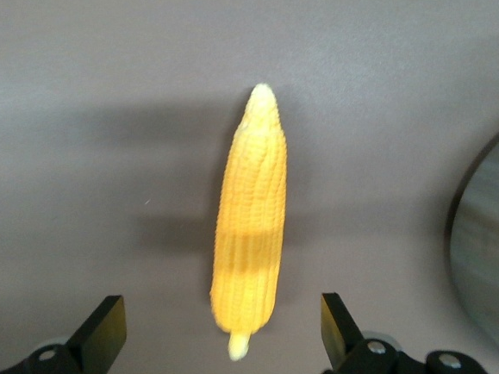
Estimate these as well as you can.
> Give the two-axis move, ignoring depth, that centers the gripper on the corn.
You'd go 1.6cm to the right and 3.4cm up.
> How far ahead of the fingertips, in the direction they point, is the corn?
6.2cm in the pointing direction.
